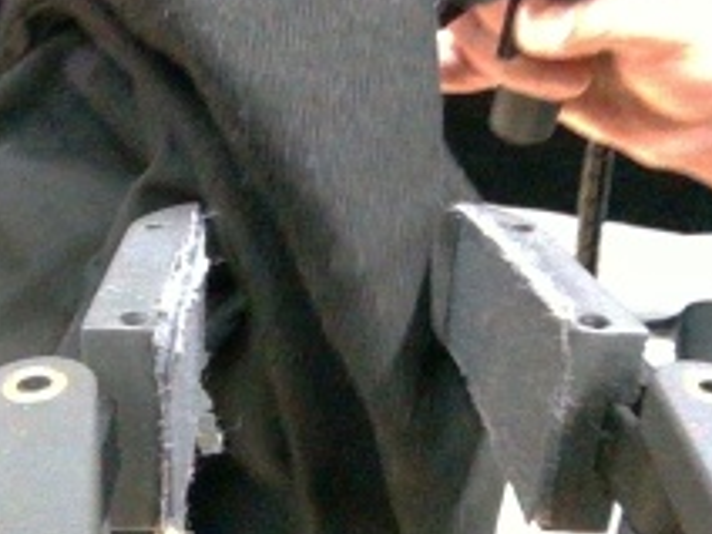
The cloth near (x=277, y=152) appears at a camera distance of 0.091 m.
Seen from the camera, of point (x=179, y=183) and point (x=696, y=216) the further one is point (x=696, y=216).
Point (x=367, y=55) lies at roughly 0.121 m from the camera.
